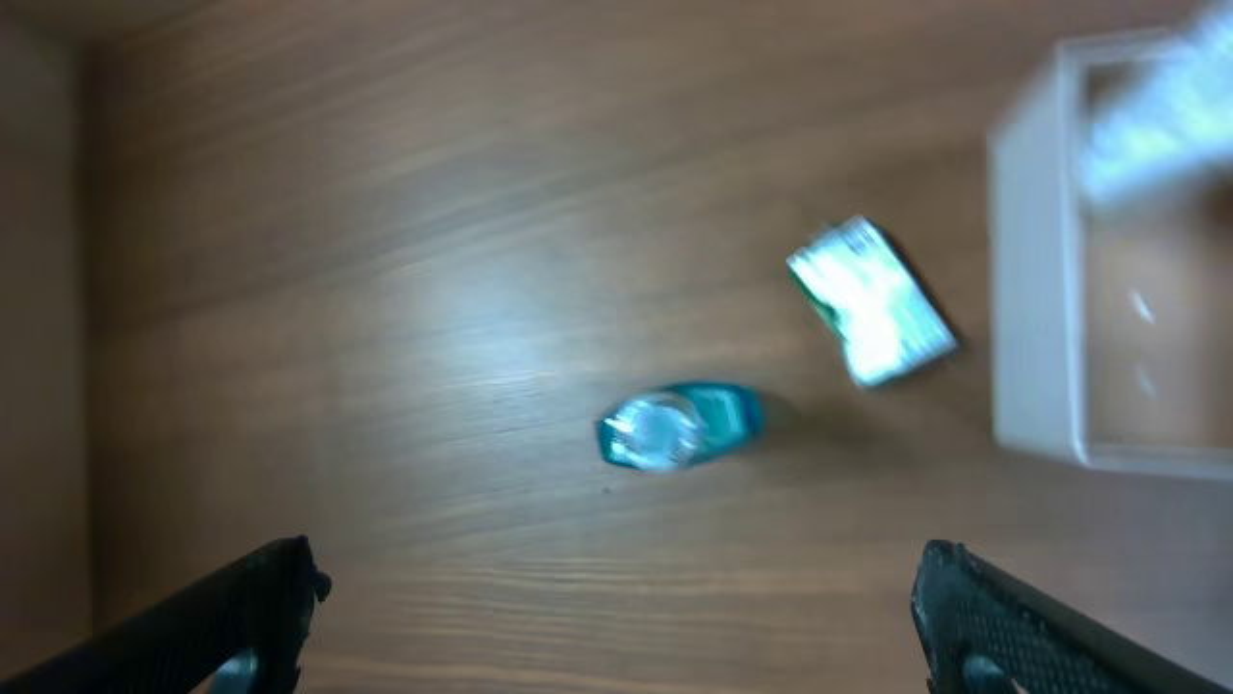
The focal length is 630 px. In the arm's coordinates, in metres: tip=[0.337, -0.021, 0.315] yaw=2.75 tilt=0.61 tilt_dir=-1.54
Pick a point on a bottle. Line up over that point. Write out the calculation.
Bottle: pixel (679, 425)
Spot straight below the gripper: (752, 447)
Error right in the picture ≈ -0.017 m
Error up in the picture ≈ 0.018 m
Picture right, in the arm's axes = (cos(yaw), sin(yaw)) = (cos(2.75), sin(2.75)) = (-0.924, 0.382)
Picture up, in the arm's axes = (-sin(yaw), cos(yaw)) = (-0.382, -0.924)
Move = error right × picture right + error up × picture up = -0.017 × (-0.924, 0.382) + 0.018 × (-0.382, -0.924) = (0.009, -0.023) m
Target = tip + move = (0.337, -0.021) + (0.009, -0.023) = (0.346, -0.044) m
Distance to move = √(0.009² + (-0.023)²) = 0.025 m
Lined up to begin with (within 0.02 m)? 0.025 ≥ 0.02, so no
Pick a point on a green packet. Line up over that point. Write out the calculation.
Green packet: pixel (862, 290)
Spot straight below the gripper: (752, 447)
Error right in the picture ≈ 0.066 m
Error up in the picture ≈ 0.094 m
Picture right, in the arm's axes = (cos(yaw), sin(yaw)) = (cos(2.75), sin(2.75)) = (-0.924, 0.382)
Picture up, in the arm's axes = (-sin(yaw), cos(yaw)) = (-0.382, -0.924)
Move = error right × picture right + error up × picture up = 0.066 × (-0.924, 0.382) + 0.094 × (-0.382, -0.924) = (-0.097, -0.062) m
Target = tip + move = (0.337, -0.021) + (-0.097, -0.062) = (0.240, -0.083) m
Distance to move = √((-0.097)² + (-0.062)²) = 0.115 m
Lined up to begin with (within 0.02 m)? 0.115 ≥ 0.02, so no
